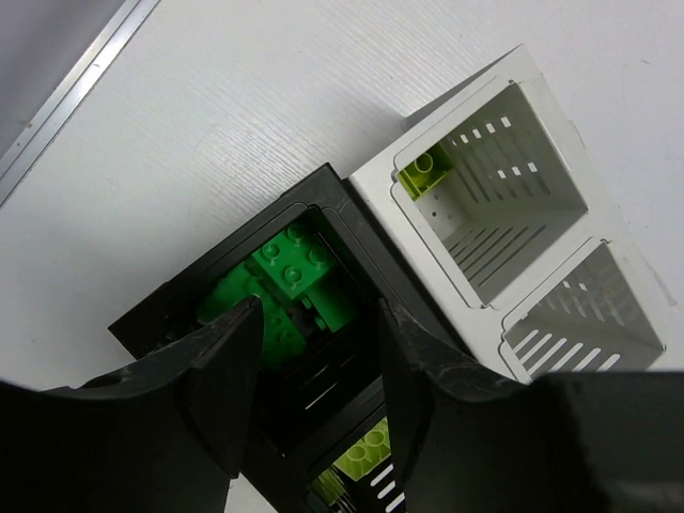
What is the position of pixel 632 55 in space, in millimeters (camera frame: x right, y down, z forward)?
(263, -181, 365)

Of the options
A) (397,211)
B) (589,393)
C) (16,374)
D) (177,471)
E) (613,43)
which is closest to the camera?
(589,393)

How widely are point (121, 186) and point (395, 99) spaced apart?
0.665 ft

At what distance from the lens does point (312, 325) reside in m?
0.26

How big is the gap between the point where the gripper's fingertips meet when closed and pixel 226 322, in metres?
0.04

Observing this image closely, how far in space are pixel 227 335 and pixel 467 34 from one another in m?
0.32

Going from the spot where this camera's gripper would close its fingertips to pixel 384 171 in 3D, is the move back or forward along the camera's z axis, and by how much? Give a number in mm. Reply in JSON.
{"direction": "forward", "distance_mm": 28}

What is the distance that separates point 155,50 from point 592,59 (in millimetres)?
350

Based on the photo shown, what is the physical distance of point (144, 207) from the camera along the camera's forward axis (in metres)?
0.28

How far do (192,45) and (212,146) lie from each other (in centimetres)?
6.7

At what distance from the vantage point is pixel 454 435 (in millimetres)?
54

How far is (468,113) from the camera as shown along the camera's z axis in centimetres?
18.4

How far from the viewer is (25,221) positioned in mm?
258

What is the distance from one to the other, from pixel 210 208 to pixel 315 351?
0.400 ft

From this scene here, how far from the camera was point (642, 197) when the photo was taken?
378 mm

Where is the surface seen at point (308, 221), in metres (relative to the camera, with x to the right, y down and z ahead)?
(-0.012, -0.018, 0.195)

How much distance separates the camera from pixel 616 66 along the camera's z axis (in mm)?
362

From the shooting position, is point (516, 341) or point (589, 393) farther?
point (516, 341)

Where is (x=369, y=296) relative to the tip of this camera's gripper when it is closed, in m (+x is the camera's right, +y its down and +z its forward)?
(0.022, 0.000, 0.052)

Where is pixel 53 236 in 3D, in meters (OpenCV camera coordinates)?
(-0.177, -0.015, 0.262)

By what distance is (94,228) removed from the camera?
0.27m

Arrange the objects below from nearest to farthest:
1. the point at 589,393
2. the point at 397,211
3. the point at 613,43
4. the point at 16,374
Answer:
the point at 589,393 → the point at 397,211 → the point at 16,374 → the point at 613,43

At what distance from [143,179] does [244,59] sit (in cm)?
10.6

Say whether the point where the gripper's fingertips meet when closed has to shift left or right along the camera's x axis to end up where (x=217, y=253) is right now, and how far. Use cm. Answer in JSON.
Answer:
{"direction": "left", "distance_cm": 4.0}

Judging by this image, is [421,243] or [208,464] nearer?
[208,464]

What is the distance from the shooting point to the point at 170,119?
275 mm

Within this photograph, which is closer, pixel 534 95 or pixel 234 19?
pixel 534 95
